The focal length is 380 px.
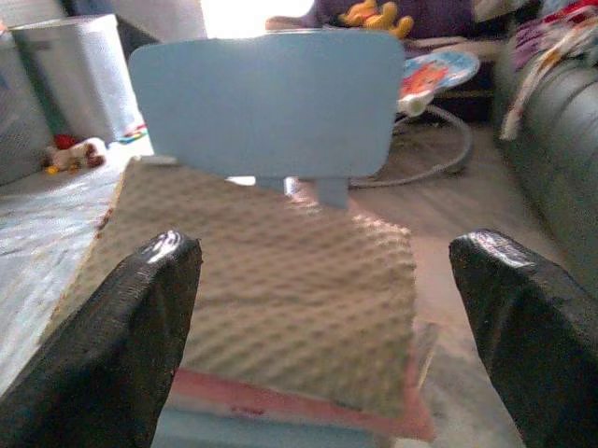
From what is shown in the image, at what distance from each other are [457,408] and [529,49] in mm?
1043

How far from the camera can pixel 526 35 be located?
47.23 inches

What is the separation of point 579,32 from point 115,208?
3.930ft

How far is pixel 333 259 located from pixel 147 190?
282mm

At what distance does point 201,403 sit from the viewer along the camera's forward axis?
41.7cm

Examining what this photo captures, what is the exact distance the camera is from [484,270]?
8.6 centimetres

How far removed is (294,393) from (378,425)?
8.6 centimetres

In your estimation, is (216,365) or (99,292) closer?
(99,292)

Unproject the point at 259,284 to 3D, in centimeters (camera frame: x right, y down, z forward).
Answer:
(-4.7, 7.3, 43.5)

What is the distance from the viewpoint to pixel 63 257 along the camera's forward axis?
47.01 inches

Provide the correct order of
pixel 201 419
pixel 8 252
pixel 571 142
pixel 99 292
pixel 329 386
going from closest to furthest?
pixel 99 292 < pixel 329 386 < pixel 201 419 < pixel 571 142 < pixel 8 252

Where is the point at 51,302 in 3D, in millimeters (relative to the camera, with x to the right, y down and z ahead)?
(-677, 224, 1031)

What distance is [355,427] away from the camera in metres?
0.377

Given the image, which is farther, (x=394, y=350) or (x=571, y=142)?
(x=571, y=142)

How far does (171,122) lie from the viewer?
0.538m

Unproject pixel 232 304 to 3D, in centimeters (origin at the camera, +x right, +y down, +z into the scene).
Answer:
(-7.5, 9.2, 41.8)

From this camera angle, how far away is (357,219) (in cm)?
52.5

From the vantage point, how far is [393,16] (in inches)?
65.24

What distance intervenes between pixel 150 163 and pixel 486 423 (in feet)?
2.413

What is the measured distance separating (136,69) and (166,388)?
532 mm

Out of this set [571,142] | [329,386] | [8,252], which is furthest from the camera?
[8,252]

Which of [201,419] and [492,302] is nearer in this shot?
[492,302]

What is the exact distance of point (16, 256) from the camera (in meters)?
1.218
